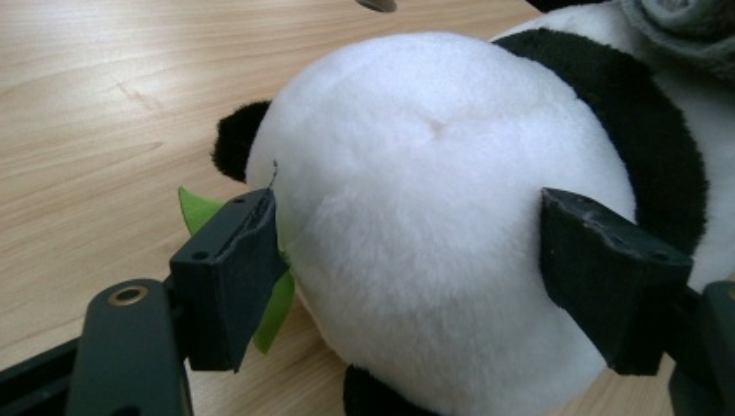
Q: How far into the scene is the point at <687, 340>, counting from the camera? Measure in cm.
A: Along the camera's viewing axis, the point at <687, 340> is 5.8cm out.
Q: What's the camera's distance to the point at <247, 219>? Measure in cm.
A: From the lens, the point at <247, 219> is about 8.2cm away.
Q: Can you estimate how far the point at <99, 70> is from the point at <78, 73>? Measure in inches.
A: The point at <99, 70> lies at a distance from the point at <78, 73> of about 0.4in.
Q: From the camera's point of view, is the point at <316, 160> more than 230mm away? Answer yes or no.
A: No.
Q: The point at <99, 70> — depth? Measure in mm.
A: The camera is separated from the point at <99, 70> by 208mm.
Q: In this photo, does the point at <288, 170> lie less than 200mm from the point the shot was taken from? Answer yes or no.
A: Yes.
